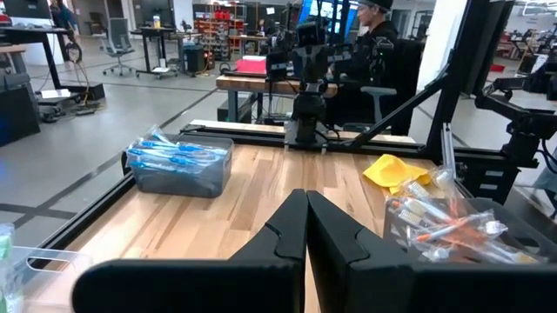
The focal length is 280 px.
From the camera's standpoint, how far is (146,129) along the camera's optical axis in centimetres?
338.6

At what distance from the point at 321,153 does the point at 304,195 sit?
0.73 meters

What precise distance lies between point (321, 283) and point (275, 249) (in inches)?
1.12

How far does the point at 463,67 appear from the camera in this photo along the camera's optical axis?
70.0 cm

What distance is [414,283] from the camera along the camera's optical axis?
0.116ft

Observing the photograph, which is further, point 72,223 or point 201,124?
point 201,124

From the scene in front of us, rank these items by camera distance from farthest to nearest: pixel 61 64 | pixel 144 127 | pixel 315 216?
1. pixel 61 64
2. pixel 144 127
3. pixel 315 216

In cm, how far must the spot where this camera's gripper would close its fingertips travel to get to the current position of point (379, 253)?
5.0

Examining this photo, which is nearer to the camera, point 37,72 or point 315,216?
point 315,216

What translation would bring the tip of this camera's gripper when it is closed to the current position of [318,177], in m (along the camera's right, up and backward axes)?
(0.084, -0.027, -0.580)

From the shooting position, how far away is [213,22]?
215.91 inches

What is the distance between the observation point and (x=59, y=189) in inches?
83.38

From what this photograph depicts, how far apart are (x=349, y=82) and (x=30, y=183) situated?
8.404 feet

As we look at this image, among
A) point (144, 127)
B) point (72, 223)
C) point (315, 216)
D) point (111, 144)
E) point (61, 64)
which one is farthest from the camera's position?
point (61, 64)

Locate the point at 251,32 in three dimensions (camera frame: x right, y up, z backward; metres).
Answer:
(-0.533, 2.377, -5.281)

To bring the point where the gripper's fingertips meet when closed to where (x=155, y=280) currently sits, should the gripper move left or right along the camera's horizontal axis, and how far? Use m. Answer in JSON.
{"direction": "left", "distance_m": 0.026}

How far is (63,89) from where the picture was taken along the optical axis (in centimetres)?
402.2

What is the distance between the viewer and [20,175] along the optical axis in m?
2.28

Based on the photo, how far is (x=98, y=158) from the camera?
2.64 metres

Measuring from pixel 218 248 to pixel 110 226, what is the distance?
20.1cm

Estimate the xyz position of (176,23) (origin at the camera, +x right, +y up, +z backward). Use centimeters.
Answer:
(-207.3, 269.3, -557.6)

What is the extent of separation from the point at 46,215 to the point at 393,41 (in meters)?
2.51

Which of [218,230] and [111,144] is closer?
[218,230]

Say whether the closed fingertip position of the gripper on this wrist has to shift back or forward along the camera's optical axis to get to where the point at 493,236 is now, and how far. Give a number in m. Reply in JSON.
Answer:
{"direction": "forward", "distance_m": 0.215}

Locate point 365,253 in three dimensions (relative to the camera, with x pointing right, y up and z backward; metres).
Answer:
(0.019, -0.021, -0.061)

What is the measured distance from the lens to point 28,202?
1.96m

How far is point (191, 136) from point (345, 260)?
0.66 metres
